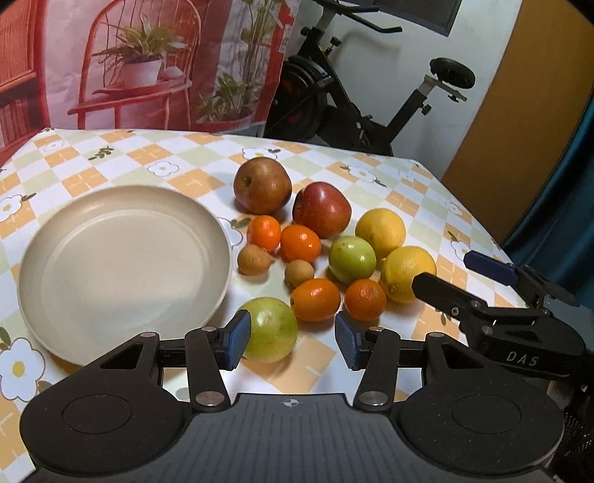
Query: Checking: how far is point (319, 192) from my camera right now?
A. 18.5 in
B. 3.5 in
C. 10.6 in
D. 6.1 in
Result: C
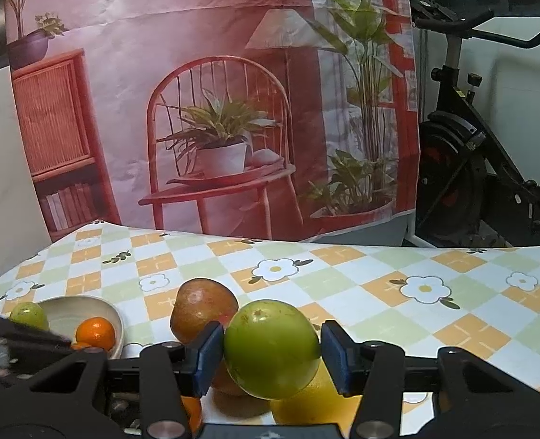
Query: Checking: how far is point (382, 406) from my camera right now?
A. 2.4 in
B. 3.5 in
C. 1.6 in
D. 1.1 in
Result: A
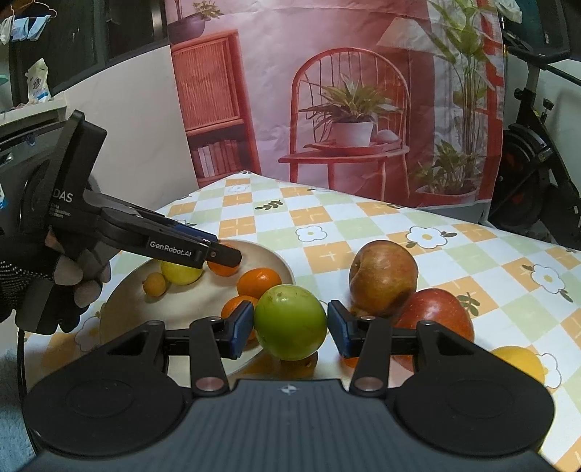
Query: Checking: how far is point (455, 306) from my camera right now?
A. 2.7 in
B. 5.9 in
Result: B
